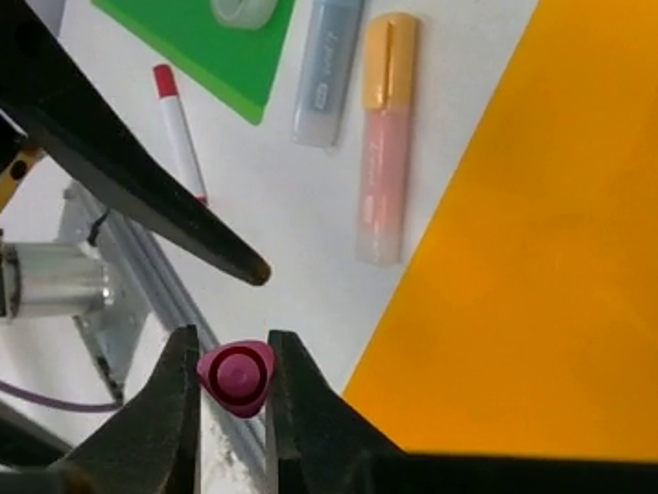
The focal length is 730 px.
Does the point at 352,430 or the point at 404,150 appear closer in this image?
the point at 352,430

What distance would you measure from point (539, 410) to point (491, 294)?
4.9 cm

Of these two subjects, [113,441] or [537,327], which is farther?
[537,327]

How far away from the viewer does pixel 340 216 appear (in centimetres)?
38.6

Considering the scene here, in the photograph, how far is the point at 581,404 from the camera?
0.912 feet

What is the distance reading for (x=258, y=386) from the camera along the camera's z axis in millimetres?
125

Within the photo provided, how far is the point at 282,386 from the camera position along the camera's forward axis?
10.9 cm

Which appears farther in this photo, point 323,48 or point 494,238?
point 323,48

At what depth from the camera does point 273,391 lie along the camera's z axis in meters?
0.107

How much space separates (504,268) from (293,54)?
183mm

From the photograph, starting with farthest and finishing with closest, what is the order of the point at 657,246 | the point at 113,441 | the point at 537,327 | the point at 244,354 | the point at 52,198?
the point at 52,198 > the point at 537,327 > the point at 657,246 > the point at 244,354 > the point at 113,441

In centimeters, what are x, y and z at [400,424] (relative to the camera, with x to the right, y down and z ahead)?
(3.3, 8.4, 35.2)

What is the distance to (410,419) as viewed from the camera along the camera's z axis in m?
0.347

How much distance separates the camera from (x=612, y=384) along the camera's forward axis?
0.268 meters

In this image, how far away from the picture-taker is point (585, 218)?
0.276 metres

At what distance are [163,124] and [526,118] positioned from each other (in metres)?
0.320

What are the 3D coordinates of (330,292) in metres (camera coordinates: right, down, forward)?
(0.000, 0.024, 0.392)

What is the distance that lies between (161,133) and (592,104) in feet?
1.143

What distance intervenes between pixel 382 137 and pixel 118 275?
0.323 meters

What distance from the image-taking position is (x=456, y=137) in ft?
1.062

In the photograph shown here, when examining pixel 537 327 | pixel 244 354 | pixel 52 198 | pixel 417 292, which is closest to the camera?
pixel 244 354

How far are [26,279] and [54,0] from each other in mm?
339

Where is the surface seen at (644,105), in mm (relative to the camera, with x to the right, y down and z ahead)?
(106, -48, 258)
